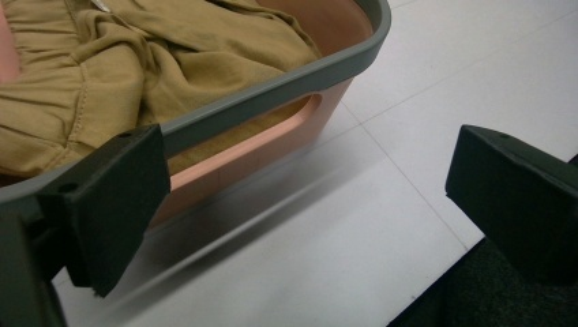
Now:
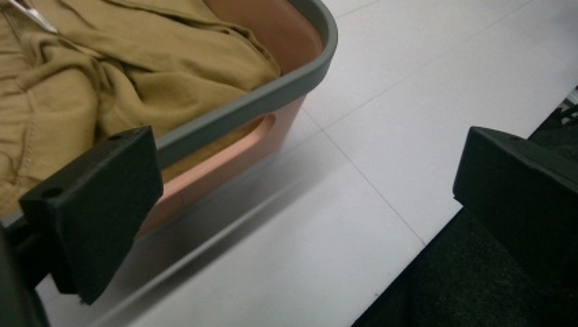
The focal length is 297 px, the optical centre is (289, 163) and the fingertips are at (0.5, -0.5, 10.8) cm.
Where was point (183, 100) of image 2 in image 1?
[227, 78]
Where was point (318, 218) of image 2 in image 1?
[353, 213]
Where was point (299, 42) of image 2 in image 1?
[345, 28]
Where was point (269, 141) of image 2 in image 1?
[308, 127]
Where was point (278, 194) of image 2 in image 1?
[313, 185]
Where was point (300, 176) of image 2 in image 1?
[336, 168]
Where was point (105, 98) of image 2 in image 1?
[150, 77]
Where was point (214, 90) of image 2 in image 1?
[258, 70]
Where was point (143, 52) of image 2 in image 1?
[189, 32]
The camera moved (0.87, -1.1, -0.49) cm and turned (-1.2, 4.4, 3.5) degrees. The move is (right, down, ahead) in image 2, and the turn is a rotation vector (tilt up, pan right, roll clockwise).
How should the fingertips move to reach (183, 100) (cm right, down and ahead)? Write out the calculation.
In image 1: (227, 78)
Lens distortion: small
Corrected for the turn = (227, 78) rotated by (1.2, -4.4, -3.5) degrees = (197, 74)
Shift in y = 74 - 100 = -26 px
Pixels from centre = 74 - 163 = -89 px
Depth = (focal length × move down - pixels from centre × move ahead) / shift = (297 × (-1.1) - (-89) × (-0.49)) / (-26) = (-326.7 - 43.61) / (-26) = -370.31 / (-26) = 14.2 cm
Right of the camera = (x - centre x) × depth / focal length = (183 - 289) × 14.2 / 297 = -5.1 cm
Down from the camera = (y - centre y) × depth / focal length = (100 - 163) × 14.2 / 297 = -3.0 cm
Offset = (right, down, depth) - fingertips = (-5.1, -3.0, 14.2) - (0.5, -0.5, 10.8) = (-5.6, -2.5, 3.4) cm
Between the fingers? no
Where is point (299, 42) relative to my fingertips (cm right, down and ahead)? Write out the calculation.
In image 1: (345, 28)
Lens distortion: small
Corrected for the turn = (345, 28) rotated by (1.2, -4.4, -3.5) degrees = (314, 19)
Shift in y = 19 - 42 = -23 px
Pixels from centre = 19 - 163 = -144 px
Depth = (focal length × move down - pixels from centre × move ahead) / shift = (297 × (-1.1) - (-144) × (-0.49)) / (-23) = (-326.7 - 70.56) / (-23) = -397.26 / (-23) = 17.3 cm
Right of the camera = (x - centre x) × depth / focal length = (299 - 289) × 17.3 / 297 = 0.6 cm
Down from the camera = (y - centre y) × depth / focal length = (42 - 163) × 17.3 / 297 = -7.0 cm
Offset = (right, down, depth) - fingertips = (0.6, -7.0, 17.3) - (0.5, -0.5, 10.8) = (0.1, -6.5, 6.5) cm
Between the fingers? no
